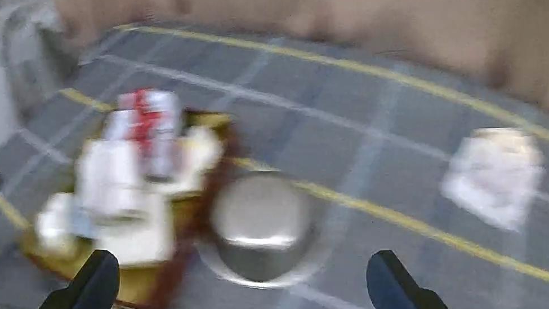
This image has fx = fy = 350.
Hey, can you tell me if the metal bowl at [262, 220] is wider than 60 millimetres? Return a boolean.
True
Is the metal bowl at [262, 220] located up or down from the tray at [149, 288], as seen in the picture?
Up
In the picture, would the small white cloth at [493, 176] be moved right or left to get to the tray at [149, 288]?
Left
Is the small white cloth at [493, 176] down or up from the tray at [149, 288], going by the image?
Up
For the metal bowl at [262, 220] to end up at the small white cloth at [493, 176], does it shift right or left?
Right
